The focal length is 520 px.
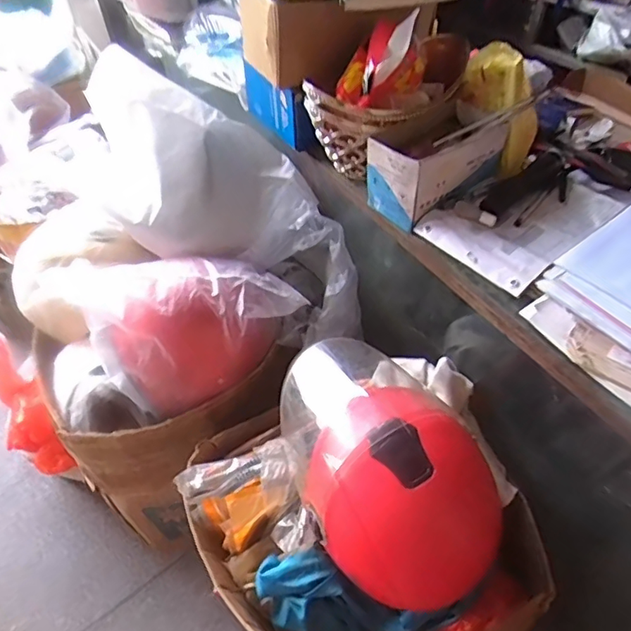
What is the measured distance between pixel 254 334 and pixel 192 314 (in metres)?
0.124

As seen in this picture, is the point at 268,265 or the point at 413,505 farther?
the point at 268,265

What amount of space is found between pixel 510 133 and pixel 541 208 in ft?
0.367

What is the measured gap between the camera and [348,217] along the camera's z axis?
933 millimetres

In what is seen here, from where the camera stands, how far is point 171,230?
0.839 metres

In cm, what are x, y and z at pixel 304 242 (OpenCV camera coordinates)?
(-1.8, -12.0, 85.2)

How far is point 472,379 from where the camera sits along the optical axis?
0.727m

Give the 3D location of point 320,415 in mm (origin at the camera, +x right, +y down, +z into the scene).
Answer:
(7, 132, 679)

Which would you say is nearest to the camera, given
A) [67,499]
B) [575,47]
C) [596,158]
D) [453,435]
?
[453,435]

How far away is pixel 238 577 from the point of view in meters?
0.687

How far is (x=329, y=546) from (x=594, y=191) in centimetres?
57.9

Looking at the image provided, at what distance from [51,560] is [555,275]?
4.548ft

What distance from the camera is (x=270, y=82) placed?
0.756 meters

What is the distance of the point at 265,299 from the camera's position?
0.817 metres

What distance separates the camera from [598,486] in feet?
2.671

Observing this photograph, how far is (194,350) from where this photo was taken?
2.557 ft

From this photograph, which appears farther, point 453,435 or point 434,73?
point 434,73

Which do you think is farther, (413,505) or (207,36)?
(207,36)

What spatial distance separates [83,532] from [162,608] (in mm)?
302

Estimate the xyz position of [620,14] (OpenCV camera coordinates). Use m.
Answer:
(0.974, -0.962, 1.647)

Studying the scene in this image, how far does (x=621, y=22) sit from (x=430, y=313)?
154.5cm

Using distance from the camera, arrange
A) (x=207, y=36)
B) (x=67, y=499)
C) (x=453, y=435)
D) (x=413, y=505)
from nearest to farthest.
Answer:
(x=413, y=505) < (x=453, y=435) < (x=207, y=36) < (x=67, y=499)

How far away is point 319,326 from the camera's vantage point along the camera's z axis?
0.917 meters
